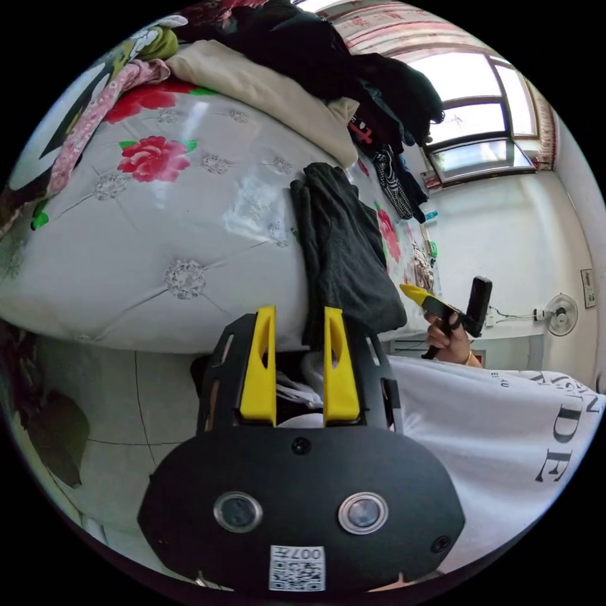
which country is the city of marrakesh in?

morocco

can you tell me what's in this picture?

a fisheye view from a gripper with yellow jaws facing a flower-patterned surface with clothes on it, with a hand holding another yellow-tipped tool off to the right.

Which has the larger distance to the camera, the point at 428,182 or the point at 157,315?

the point at 428,182

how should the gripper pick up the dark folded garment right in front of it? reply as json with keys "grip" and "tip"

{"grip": "pinch a folded edge gently between the two jaws", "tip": "lift slowly so the folds don't come undone"}

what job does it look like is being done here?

it looks like someone is using hand-held grippers to fold or sort clothes.

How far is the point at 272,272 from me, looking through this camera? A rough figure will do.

8 inches

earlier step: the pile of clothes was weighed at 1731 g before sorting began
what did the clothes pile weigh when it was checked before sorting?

the pile weighed 1731 g.

